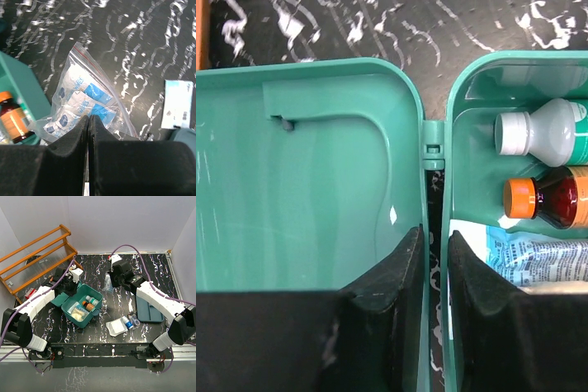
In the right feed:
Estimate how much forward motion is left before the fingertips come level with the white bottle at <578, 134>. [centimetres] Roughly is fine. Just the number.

7

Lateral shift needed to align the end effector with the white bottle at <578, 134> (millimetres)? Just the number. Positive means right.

85

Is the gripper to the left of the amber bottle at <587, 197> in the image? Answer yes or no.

Yes

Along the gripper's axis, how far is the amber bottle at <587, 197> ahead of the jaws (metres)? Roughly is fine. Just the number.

0.05

